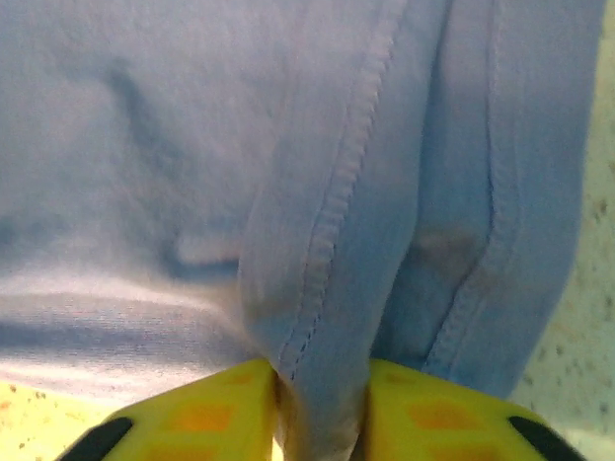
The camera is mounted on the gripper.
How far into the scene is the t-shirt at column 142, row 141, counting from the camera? Roughly 0.100 meters
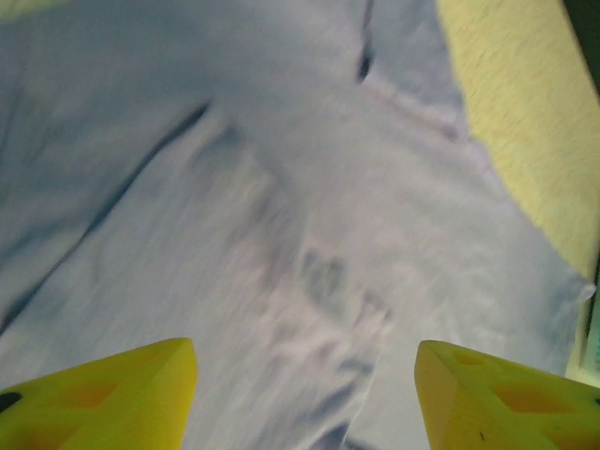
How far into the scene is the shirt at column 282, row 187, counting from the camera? Roughly 0.201 meters
